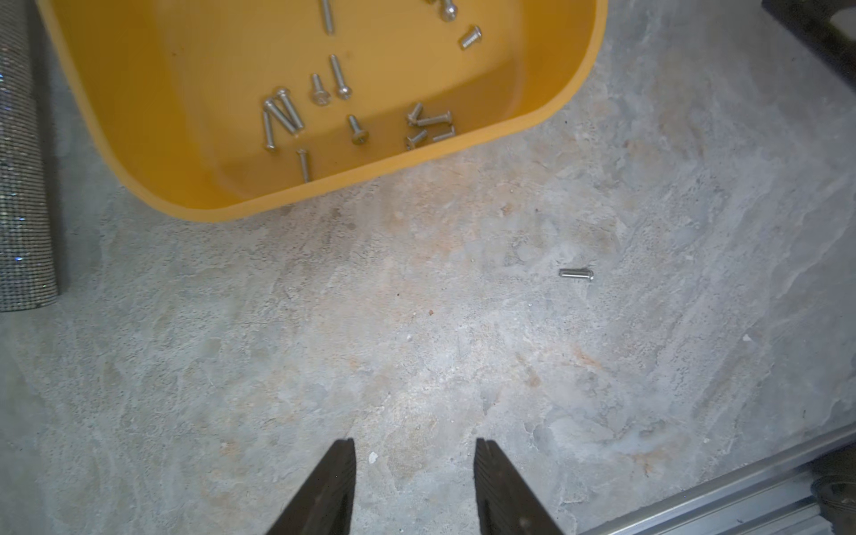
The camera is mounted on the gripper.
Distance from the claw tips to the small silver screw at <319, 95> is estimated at 19.1 cm.
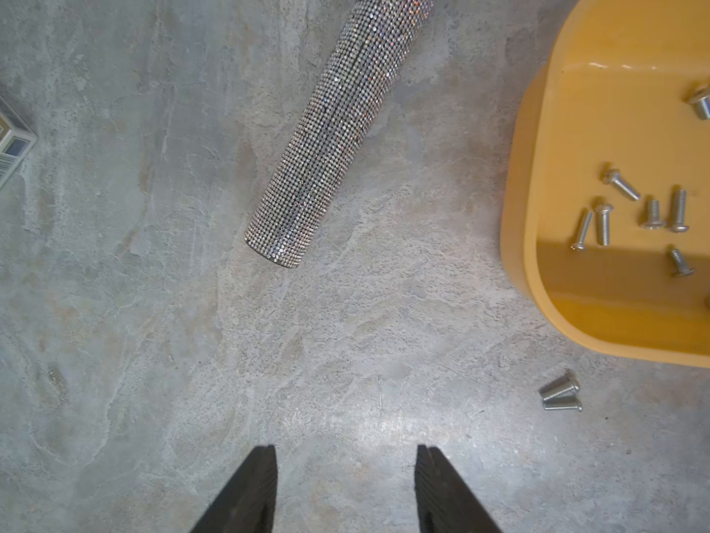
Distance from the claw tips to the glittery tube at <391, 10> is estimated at 18.9 cm.
